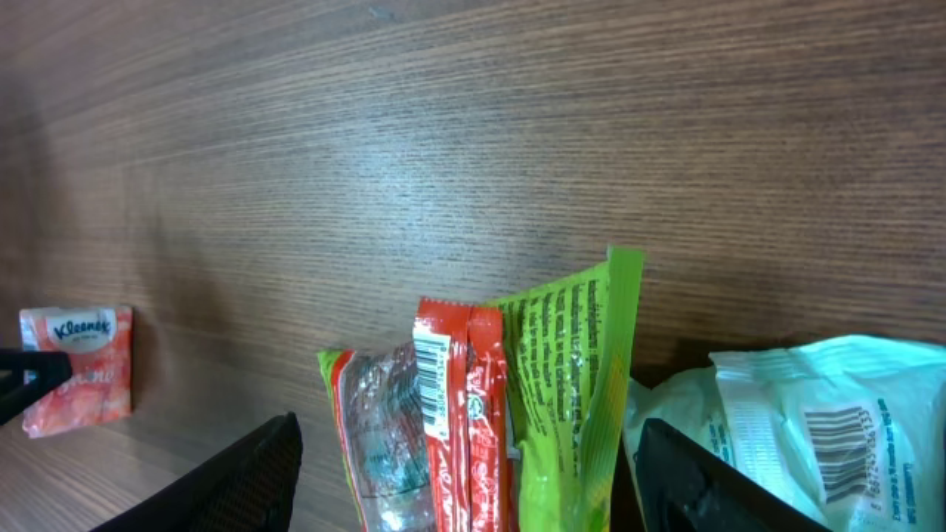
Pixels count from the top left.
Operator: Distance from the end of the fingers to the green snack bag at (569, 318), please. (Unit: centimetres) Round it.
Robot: 5 cm.
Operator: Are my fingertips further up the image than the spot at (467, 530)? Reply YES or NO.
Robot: YES.
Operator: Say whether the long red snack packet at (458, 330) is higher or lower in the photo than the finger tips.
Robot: Higher.
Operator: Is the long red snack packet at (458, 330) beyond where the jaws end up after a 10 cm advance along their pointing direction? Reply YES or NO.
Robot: NO.
